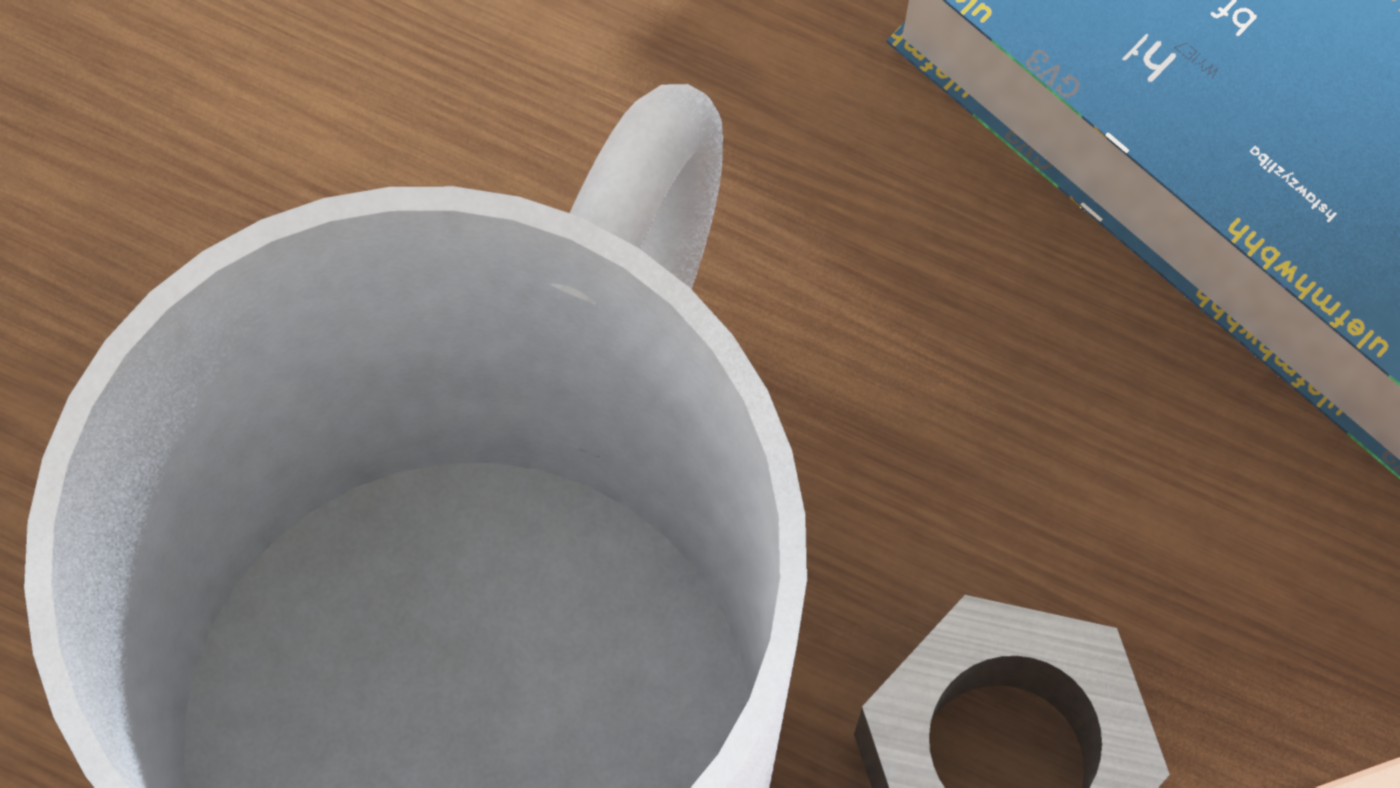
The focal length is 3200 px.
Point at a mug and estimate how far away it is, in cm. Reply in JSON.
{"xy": [430, 500], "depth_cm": 48.0}
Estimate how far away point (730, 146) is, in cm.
50.2
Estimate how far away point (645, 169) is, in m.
0.397
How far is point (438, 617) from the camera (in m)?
0.475
